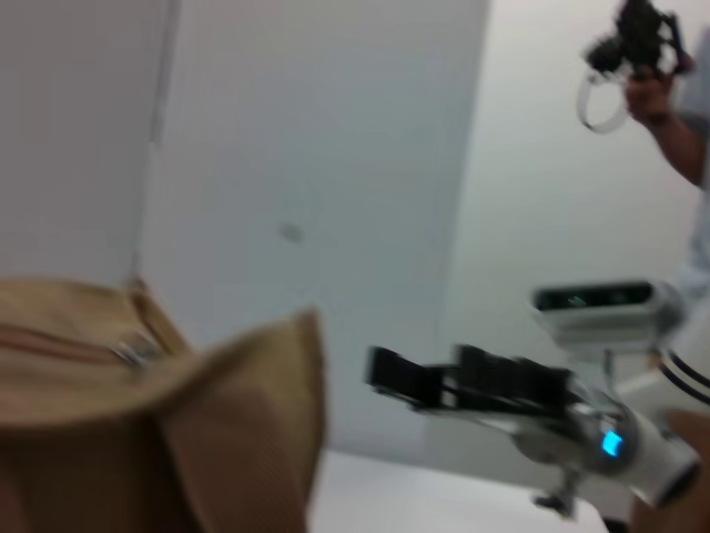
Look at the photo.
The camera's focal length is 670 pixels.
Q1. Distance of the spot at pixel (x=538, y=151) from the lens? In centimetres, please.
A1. About 186.6 cm

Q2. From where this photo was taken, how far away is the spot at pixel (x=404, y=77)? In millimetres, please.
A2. About 821 mm

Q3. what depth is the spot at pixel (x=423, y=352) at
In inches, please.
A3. About 32.4 in

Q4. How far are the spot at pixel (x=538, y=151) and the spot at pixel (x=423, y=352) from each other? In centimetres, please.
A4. About 120.6 cm

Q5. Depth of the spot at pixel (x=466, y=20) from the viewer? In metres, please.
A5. About 0.809 m

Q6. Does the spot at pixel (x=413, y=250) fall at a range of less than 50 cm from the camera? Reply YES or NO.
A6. NO

